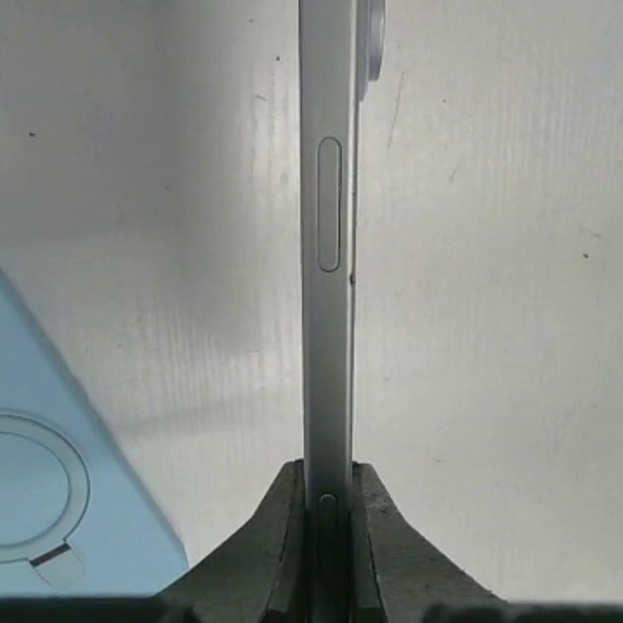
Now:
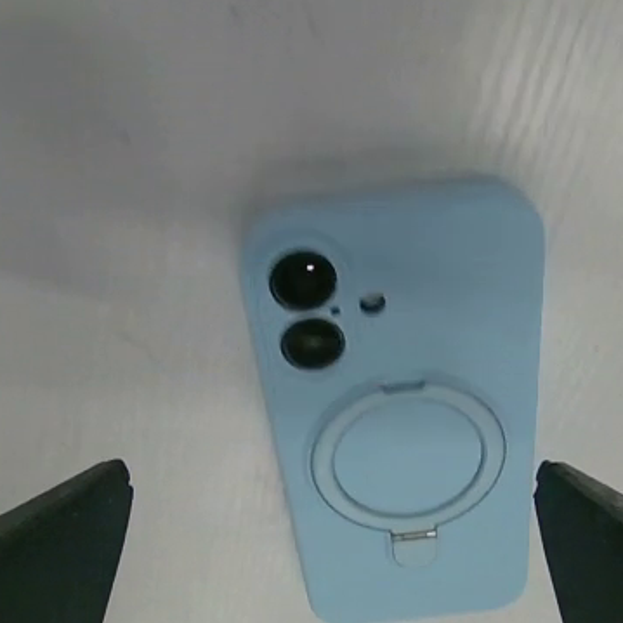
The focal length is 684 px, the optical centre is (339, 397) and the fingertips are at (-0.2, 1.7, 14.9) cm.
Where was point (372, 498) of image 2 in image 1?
out of view
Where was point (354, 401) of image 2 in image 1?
out of view
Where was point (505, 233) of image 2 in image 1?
out of view
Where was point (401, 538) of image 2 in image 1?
[41, 561]
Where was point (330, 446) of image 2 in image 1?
out of view
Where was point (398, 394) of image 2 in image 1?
out of view
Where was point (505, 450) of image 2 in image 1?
[75, 450]
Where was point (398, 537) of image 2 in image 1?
[37, 561]
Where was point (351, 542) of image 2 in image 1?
[1, 579]
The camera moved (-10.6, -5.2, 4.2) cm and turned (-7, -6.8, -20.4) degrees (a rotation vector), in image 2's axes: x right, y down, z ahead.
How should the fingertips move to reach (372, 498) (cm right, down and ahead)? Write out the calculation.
In image 1: out of view, so can't triangulate
Estimated depth ≈ 20.6 cm
Right of the camera = (x - centre x) * depth / focal length = (372 - 339) * 20.6 / 684 = 1.0 cm
Down from the camera = (y - centre y) * depth / focal length = (498 - 397) * 20.6 / 684 = 3.0 cm
From the fingertips = (right, down, depth) - fingertips = (1.0, 3.0, 20.6) - (-0.2, 1.7, 14.9) = (1.2, 1.3, 5.7) cm
Would closing now pinch that exact spot? no
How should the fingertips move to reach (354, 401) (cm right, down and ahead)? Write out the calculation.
In image 1: out of view, so can't triangulate
Estimated depth ≈ 18.3 cm
Right of the camera = (x - centre x) * depth / focal length = (354 - 339) * 18.3 / 684 = 0.4 cm
Down from the camera = (y - centre y) * depth / focal length = (401 - 397) * 18.3 / 684 = 0.1 cm
From the fingertips = (right, down, depth) - fingertips = (0.4, 0.1, 18.3) - (-0.2, 1.7, 14.9) = (0.6, -1.6, 3.4) cm
Would closing now pinch that exact spot? no
